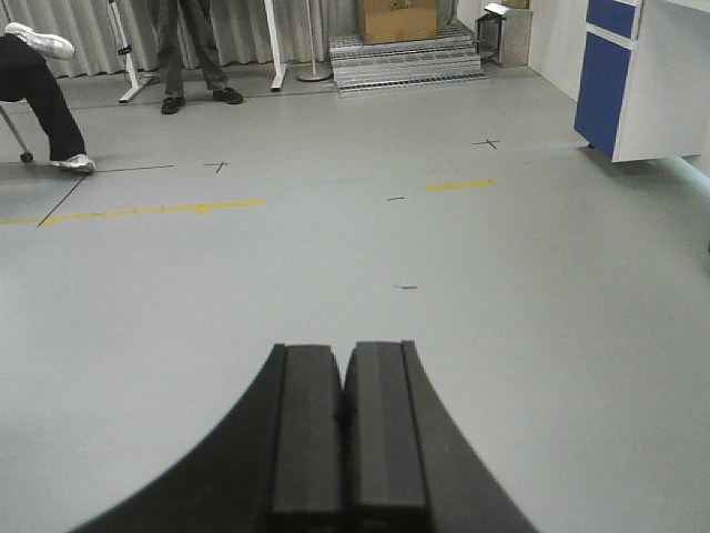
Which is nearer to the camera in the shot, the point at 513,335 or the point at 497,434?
the point at 497,434

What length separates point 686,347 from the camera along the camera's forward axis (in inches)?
53.32

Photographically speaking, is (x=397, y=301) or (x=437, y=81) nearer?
(x=397, y=301)

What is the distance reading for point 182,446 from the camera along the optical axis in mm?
1209

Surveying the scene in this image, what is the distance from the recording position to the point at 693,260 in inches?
65.62

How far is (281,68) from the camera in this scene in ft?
12.827

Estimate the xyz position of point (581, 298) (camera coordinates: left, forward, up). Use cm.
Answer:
(-67.4, 154.9, -15.7)

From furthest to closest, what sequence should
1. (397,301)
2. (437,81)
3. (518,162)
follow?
(437,81) > (518,162) > (397,301)

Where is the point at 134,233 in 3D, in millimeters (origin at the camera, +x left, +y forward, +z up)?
(786, 2086, 33)

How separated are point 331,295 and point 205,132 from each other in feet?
5.784

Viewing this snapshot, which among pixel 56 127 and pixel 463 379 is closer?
pixel 463 379

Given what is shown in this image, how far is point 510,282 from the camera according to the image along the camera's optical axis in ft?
5.376

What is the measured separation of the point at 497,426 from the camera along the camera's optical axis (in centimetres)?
118.7

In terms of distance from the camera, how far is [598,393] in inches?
49.09

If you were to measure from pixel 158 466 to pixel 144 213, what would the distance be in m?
1.276

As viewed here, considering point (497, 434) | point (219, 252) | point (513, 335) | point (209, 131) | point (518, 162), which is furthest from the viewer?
point (209, 131)

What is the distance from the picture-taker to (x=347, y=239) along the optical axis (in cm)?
193.1

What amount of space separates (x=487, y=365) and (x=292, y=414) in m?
1.328

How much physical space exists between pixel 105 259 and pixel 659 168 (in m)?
2.166

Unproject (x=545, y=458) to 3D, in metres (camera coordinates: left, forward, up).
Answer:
(-0.410, 1.114, -0.435)

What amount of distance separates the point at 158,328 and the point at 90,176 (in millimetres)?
1359

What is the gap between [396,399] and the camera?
4.27 inches

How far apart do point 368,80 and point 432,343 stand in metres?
2.527
